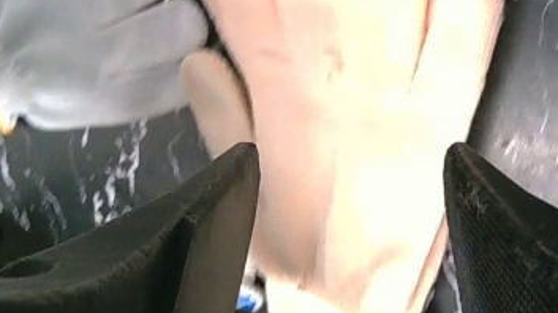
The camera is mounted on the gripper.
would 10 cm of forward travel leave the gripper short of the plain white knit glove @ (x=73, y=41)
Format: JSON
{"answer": true}
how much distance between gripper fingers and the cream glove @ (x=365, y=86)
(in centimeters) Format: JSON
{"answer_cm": 7.8}
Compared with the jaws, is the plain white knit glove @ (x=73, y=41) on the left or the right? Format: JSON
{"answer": "left"}
